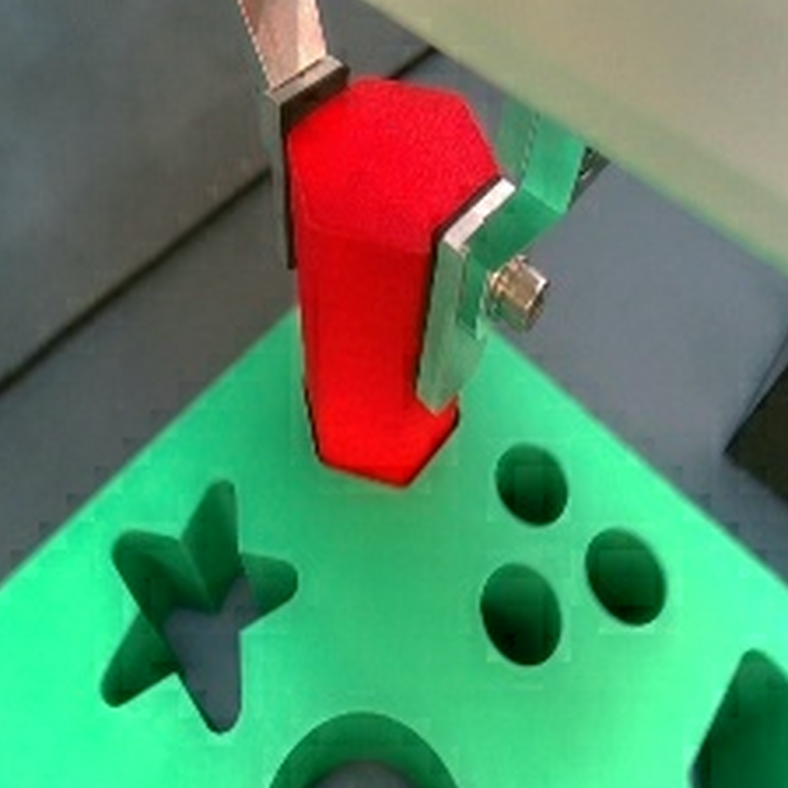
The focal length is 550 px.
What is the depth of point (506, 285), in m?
0.105
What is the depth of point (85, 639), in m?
0.151
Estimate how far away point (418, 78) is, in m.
0.356
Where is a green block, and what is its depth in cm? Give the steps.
Position in the image: (537, 632)
Edges: (5, 588), (782, 588)
Size in pixels = 782 - 5 = 777 px
Physical size ≈ 21.9 cm
Depth = focal length × physical size / size in pixels = 550 × 21.9 / 777 = 15.5 cm
